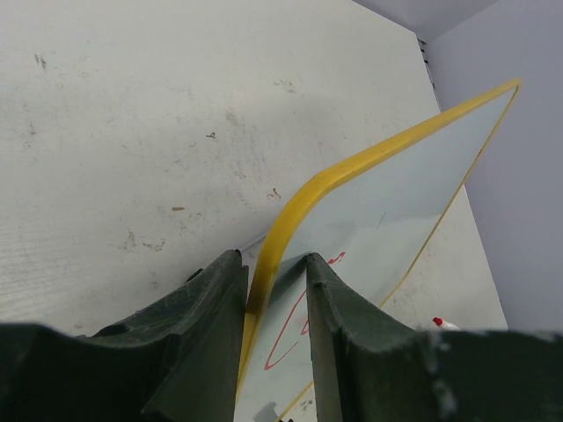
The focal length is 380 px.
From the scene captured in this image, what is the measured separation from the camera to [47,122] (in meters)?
0.289

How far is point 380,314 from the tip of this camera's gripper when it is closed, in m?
0.069

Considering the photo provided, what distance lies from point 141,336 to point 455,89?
1.017 meters

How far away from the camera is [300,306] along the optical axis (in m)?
0.172

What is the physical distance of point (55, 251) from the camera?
0.270 m

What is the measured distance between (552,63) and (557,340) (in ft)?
3.204

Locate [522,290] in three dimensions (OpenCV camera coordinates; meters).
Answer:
(0.550, 0.182, 0.852)

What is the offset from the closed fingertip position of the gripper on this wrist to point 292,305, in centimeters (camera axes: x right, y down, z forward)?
(0.8, 2.1, 1.3)

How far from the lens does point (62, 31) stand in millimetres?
315

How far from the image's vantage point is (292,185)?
0.458 metres

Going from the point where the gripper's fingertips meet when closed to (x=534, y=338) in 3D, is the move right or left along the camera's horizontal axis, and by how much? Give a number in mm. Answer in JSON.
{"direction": "right", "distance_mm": 25}

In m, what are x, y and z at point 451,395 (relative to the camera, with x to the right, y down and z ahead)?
(0.013, 0.014, 0.029)

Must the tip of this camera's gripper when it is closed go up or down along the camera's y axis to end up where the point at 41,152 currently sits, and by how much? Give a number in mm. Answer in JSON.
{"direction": "up", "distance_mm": 62}

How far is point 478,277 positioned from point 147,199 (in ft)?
2.299

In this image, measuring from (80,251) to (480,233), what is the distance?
886 millimetres

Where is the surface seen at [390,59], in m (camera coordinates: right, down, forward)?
(0.215, -0.299, 0.749)

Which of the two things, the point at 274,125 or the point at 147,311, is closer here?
the point at 147,311

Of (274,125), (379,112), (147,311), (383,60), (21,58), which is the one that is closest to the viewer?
(147,311)

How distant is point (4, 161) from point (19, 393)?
0.291 metres

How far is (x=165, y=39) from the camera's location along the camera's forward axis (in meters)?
0.386

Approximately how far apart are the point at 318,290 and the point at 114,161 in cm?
26.8

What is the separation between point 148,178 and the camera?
333 millimetres

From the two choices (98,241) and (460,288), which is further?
(460,288)

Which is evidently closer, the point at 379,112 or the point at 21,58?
the point at 21,58

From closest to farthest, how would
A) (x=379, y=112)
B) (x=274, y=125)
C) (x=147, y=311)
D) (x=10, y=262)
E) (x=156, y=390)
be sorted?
1. (x=156, y=390)
2. (x=147, y=311)
3. (x=10, y=262)
4. (x=274, y=125)
5. (x=379, y=112)

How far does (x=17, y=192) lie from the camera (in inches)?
10.36

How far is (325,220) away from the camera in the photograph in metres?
0.139
